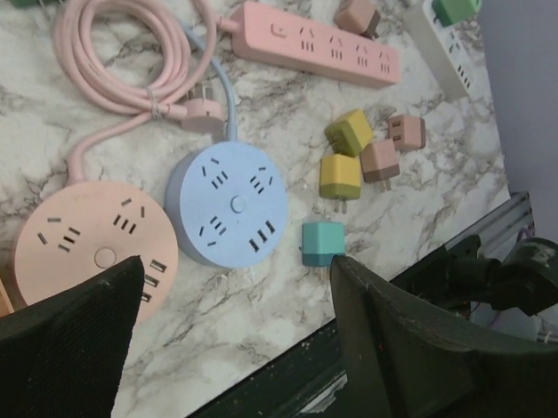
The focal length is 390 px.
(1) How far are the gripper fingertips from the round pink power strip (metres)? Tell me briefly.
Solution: My estimate: 0.151 m.
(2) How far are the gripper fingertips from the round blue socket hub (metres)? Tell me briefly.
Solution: My estimate: 0.176 m.
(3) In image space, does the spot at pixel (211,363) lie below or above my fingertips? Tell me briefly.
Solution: In the photo, the spot at pixel (211,363) is below the fingertips.
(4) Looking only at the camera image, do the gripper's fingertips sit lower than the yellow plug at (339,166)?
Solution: Yes.
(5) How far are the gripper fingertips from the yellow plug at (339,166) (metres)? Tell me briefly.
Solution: My estimate: 0.284 m.
